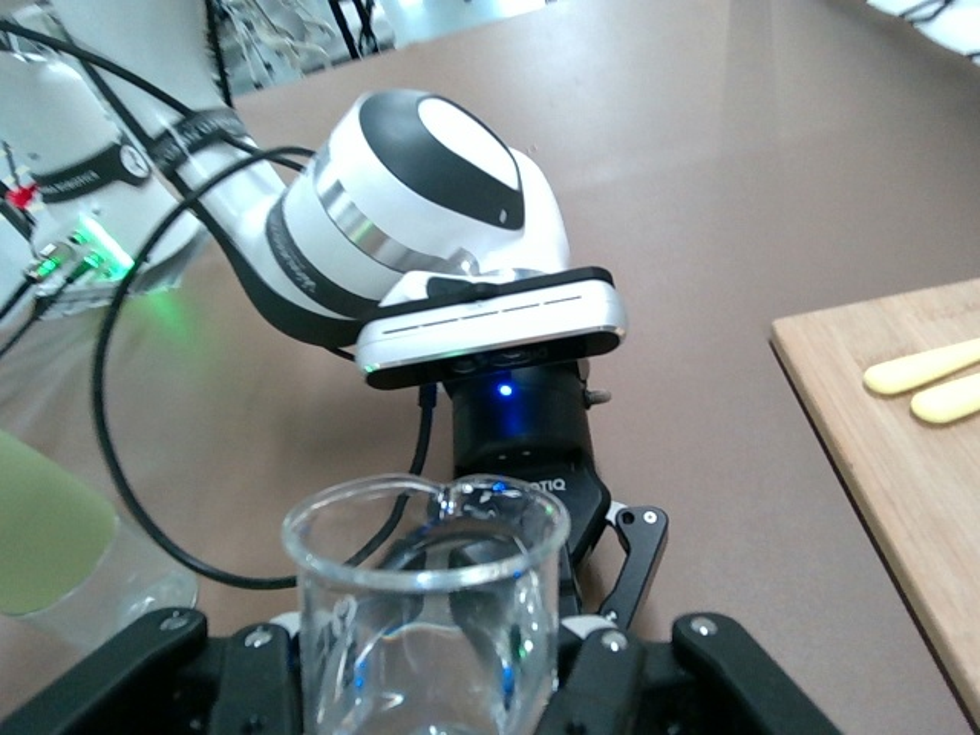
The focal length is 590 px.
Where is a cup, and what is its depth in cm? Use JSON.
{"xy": [431, 581], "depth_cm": 10.2}
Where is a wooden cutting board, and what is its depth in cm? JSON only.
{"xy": [910, 473], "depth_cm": 31.5}
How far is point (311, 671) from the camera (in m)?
0.104
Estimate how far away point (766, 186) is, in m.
0.562
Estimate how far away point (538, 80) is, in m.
0.906
